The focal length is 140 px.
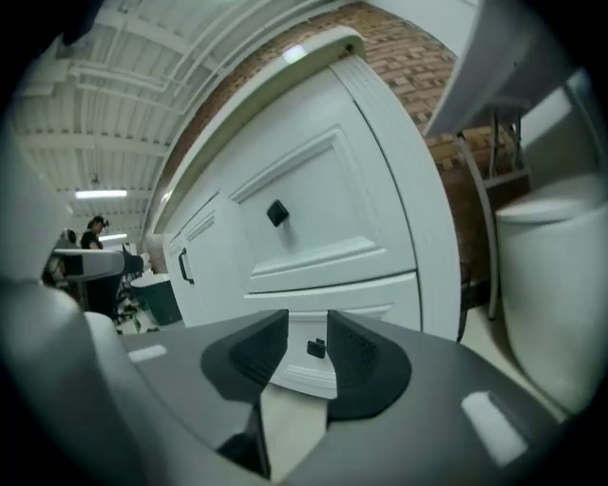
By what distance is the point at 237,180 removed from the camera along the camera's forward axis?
23.9cm

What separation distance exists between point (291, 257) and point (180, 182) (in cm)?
39.2

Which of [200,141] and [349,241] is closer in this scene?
[349,241]

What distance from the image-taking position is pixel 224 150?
0.832 feet

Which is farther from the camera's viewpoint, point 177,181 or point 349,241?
point 177,181

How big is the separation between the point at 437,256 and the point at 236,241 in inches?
12.24

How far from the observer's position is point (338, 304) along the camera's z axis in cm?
17.9

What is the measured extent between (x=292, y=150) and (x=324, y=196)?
0.085 m

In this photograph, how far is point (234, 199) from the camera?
24.9cm

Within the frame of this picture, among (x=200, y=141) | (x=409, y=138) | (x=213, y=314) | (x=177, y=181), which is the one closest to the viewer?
(x=409, y=138)

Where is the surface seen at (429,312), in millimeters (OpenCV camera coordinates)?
(149, 86, 129)

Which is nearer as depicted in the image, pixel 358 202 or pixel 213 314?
pixel 358 202

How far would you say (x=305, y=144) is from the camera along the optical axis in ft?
0.568

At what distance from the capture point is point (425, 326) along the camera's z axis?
5.16 inches

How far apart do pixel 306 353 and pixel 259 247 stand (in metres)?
0.207

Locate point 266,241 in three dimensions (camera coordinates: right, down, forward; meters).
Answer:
(-0.063, 0.000, 0.229)

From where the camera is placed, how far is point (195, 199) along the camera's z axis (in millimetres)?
330

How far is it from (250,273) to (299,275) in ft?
0.356

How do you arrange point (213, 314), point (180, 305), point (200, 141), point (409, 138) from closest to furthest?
point (409, 138), point (200, 141), point (213, 314), point (180, 305)

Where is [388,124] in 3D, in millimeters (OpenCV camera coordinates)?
(96, -135, 124)

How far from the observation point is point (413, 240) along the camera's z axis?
13.4 cm

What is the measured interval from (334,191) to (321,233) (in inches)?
2.18

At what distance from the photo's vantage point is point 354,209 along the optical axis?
0.160m
